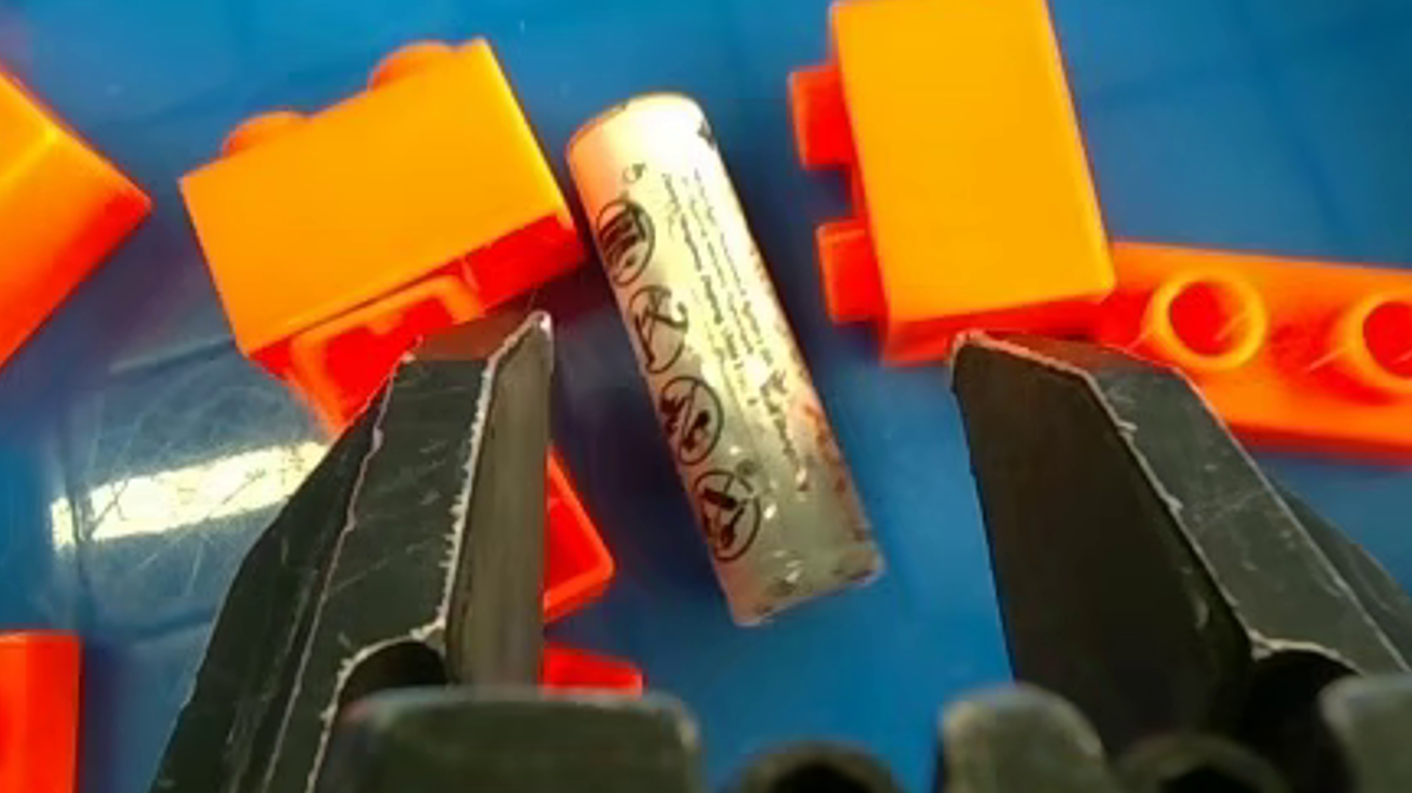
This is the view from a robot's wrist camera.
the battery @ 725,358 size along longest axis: 4.5 cm
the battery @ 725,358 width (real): 1.3 cm
